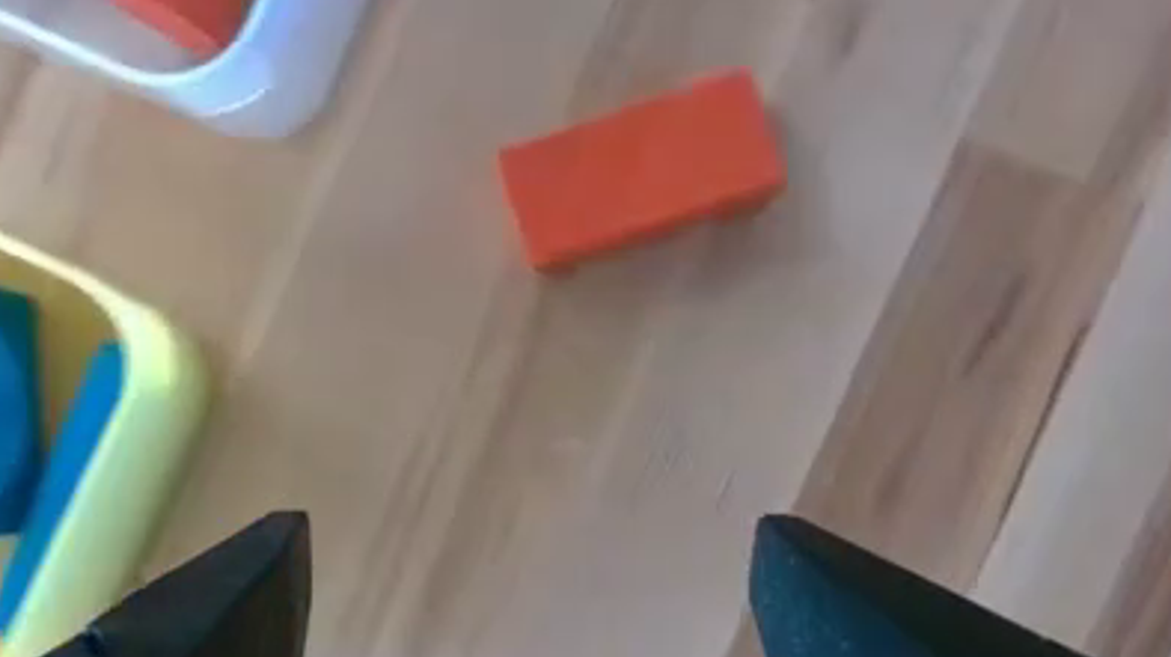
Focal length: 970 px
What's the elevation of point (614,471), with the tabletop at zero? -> It's 0.000 m up.
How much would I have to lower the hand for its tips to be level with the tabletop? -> I'd estimate 0.121 m.
